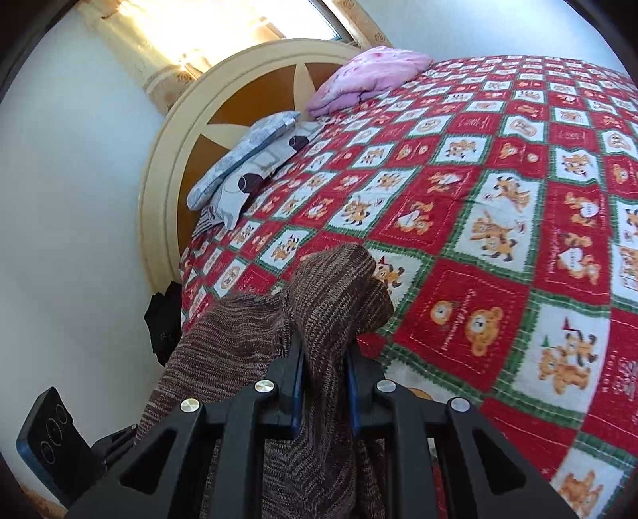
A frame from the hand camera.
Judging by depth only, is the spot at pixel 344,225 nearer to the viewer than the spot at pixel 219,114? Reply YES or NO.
YES
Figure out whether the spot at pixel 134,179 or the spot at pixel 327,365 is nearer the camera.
The spot at pixel 327,365
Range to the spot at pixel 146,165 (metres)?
0.742 metres
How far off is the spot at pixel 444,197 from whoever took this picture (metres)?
0.257 metres
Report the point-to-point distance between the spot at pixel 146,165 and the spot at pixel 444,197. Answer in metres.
1.057 metres
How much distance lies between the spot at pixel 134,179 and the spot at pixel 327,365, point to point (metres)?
1.118 metres
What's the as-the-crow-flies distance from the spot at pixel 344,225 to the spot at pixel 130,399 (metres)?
1.233 metres
